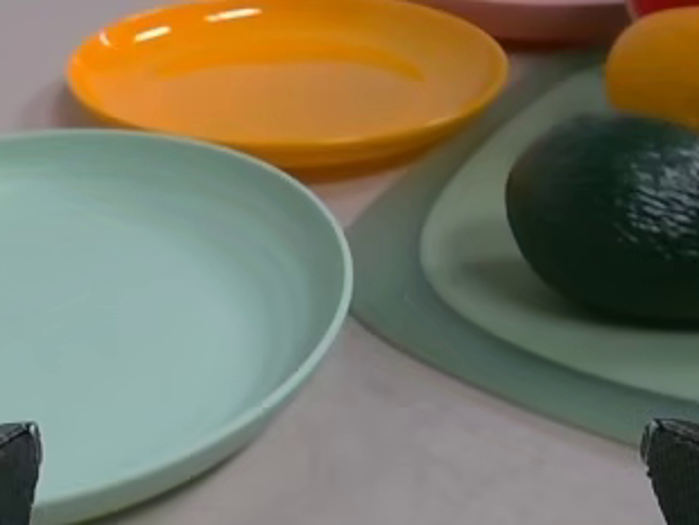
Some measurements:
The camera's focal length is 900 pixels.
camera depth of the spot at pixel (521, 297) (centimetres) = 26.5
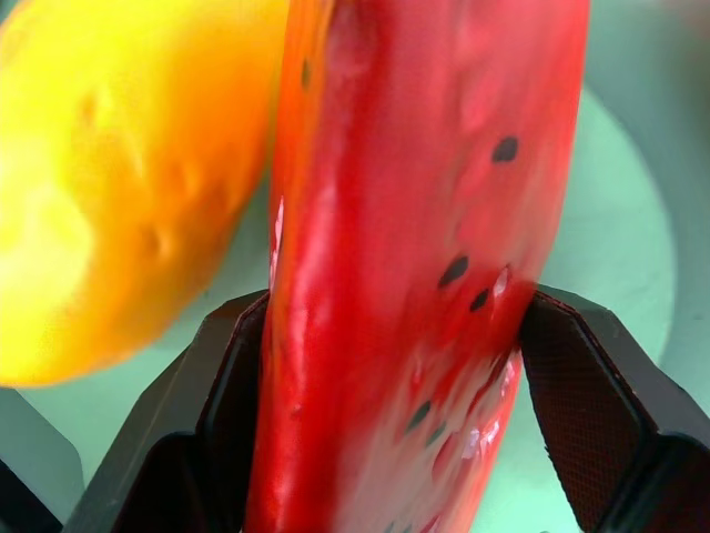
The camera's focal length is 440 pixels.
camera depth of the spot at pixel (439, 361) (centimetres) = 6.7
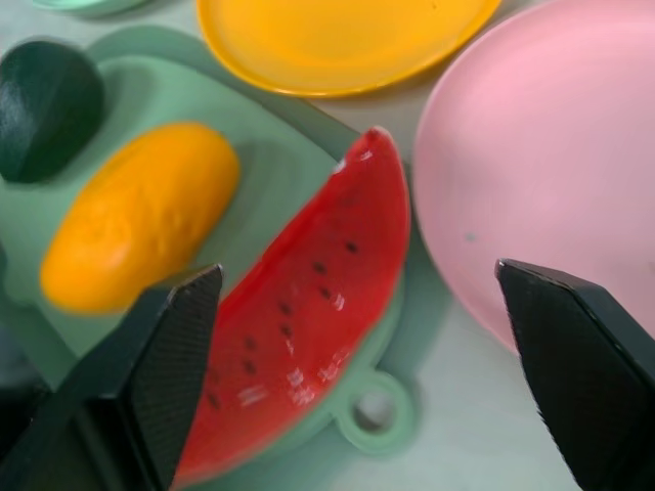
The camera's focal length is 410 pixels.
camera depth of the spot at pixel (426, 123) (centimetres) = 18.9
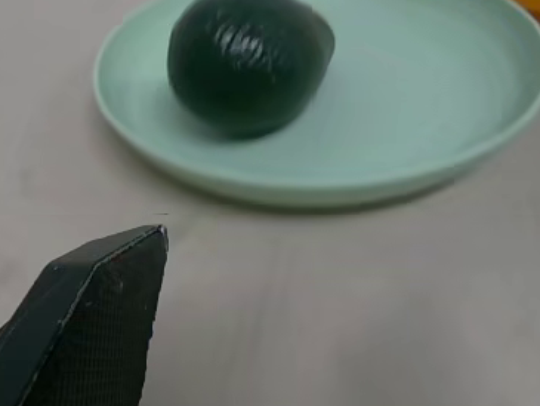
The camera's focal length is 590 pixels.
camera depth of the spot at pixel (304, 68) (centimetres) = 21.6
